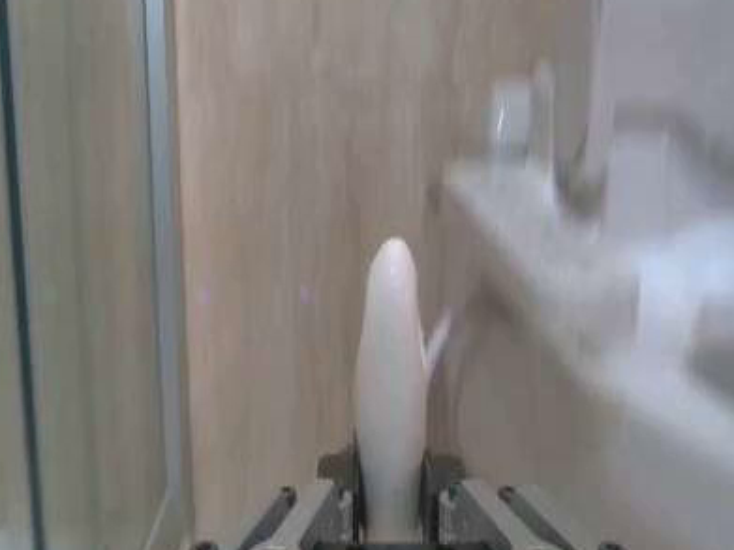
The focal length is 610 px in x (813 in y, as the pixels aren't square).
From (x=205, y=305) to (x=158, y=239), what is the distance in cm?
9.0

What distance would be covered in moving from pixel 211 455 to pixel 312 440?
0.453 feet

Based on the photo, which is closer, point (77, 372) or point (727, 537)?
point (727, 537)

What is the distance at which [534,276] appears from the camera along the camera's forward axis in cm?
36.0

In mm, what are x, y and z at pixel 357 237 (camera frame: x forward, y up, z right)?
(839, 38, -14)

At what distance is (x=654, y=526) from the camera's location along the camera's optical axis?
0.385 metres

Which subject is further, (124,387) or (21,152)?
(124,387)

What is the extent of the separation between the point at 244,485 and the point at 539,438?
469 mm

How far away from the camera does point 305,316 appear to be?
0.837m

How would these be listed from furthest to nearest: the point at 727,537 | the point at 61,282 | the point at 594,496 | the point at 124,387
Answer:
1. the point at 124,387
2. the point at 61,282
3. the point at 594,496
4. the point at 727,537

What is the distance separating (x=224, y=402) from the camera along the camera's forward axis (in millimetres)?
832

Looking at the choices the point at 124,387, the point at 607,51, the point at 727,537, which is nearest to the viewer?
the point at 727,537

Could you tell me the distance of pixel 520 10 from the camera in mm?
848

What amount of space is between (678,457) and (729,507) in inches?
1.50

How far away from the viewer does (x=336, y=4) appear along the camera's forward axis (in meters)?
0.822

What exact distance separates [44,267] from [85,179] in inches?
4.72

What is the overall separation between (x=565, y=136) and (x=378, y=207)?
342 mm

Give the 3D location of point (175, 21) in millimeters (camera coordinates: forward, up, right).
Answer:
(816, 252, -256)

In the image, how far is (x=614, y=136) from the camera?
20.73 inches

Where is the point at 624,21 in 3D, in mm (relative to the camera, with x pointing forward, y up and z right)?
(507, 157, 212)

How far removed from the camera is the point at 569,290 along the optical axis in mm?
351

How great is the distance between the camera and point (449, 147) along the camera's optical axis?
846 mm

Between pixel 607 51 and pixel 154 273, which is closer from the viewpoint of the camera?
pixel 607 51
